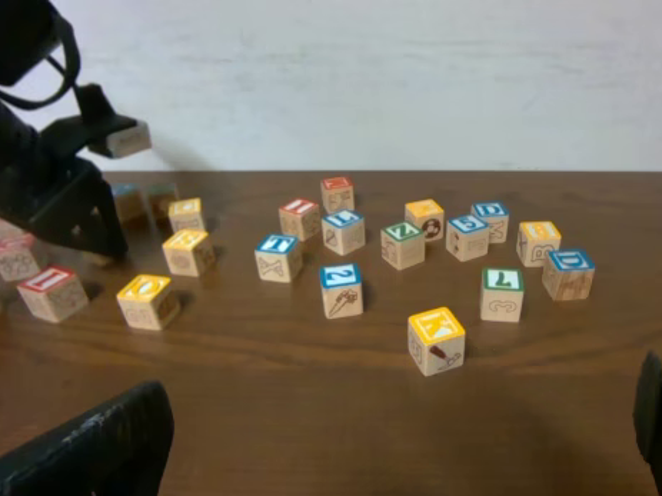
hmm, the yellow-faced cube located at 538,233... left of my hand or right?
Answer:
That's right.
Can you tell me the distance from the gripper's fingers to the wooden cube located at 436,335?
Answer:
Looks like 21.1 centimetres.
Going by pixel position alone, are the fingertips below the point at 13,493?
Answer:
Nope.
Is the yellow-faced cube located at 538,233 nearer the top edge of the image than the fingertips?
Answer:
Yep.
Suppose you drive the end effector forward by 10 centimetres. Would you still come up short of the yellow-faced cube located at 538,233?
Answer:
Yep
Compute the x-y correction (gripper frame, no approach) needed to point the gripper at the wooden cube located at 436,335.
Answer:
Aligning the claw with the wooden cube located at 436,335 in the gripper frame takes 2.3 centimetres right and 10.2 centimetres down.
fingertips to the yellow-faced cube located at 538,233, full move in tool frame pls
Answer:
Move 12.3 centimetres right, 8.4 centimetres down and 31.6 centimetres forward.
